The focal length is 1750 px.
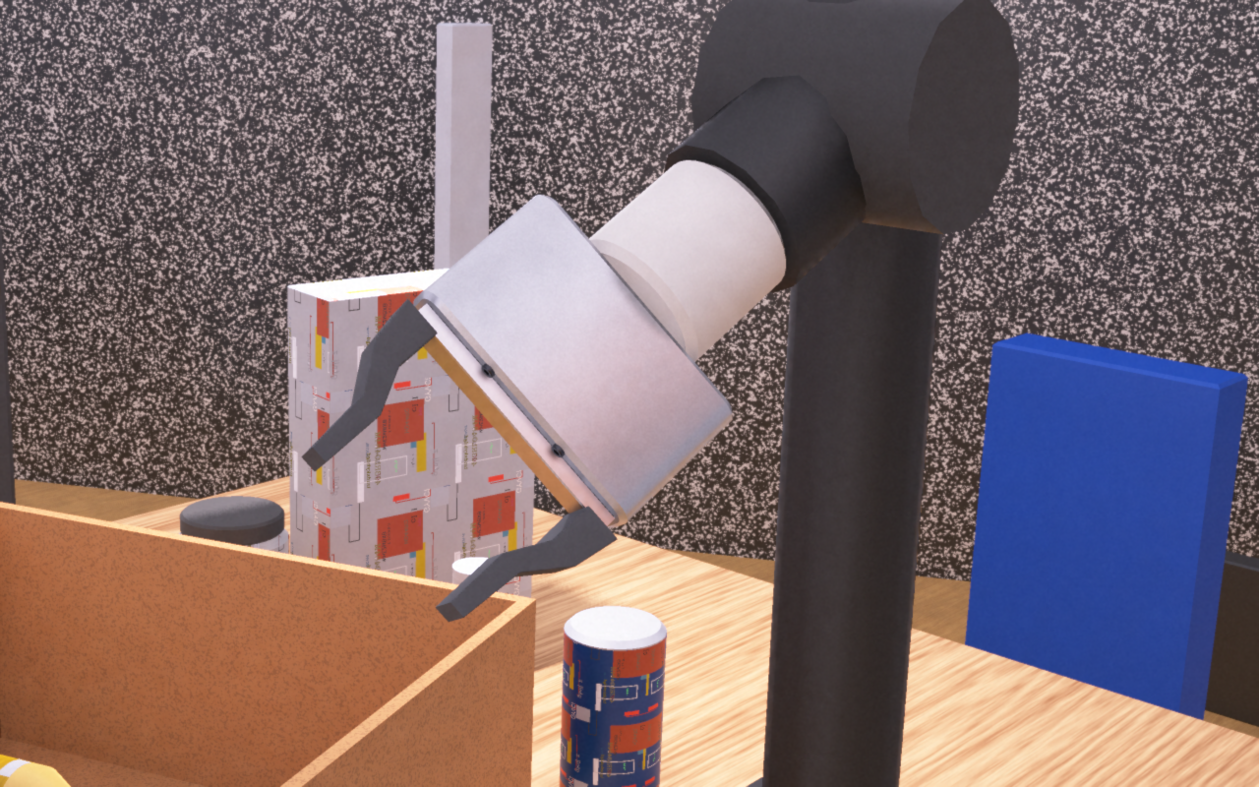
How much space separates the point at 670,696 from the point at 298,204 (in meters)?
3.00

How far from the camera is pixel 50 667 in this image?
116.7 centimetres

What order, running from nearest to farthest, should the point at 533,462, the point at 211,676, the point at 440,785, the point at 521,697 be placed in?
the point at 533,462 → the point at 440,785 → the point at 521,697 → the point at 211,676

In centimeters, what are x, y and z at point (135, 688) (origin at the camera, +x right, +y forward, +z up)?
(-32.3, 114.4, -19.2)

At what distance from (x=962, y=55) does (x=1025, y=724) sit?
79.5cm

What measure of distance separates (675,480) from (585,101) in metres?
0.90

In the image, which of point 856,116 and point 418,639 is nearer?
point 856,116

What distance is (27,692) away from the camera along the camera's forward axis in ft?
3.87

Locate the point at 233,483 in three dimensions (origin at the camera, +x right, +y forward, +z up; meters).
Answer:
(-0.979, 4.335, -0.223)

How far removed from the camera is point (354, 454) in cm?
119.4

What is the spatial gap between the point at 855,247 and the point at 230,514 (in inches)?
26.52

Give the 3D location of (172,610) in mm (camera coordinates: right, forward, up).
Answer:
(-292, 1118, -138)

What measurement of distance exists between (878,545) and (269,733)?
512 millimetres

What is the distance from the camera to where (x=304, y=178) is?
4.11 metres

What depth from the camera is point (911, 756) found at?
122.8cm

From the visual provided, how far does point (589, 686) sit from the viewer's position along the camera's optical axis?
1.10 metres

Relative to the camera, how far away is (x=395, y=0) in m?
3.96

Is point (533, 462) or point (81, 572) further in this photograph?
point (81, 572)

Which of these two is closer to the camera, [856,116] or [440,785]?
[856,116]

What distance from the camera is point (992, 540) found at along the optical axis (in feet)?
6.69

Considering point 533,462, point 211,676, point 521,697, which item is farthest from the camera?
point 211,676

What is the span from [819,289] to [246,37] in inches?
139.44

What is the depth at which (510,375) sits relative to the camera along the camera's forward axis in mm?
557
